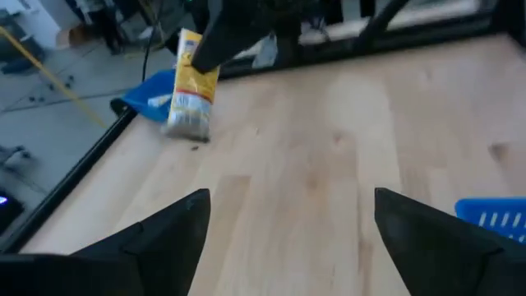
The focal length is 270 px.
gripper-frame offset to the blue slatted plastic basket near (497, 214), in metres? right: 0.162, down: 0.055, forward: 0.072
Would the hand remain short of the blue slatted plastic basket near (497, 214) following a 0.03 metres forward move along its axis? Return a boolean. True
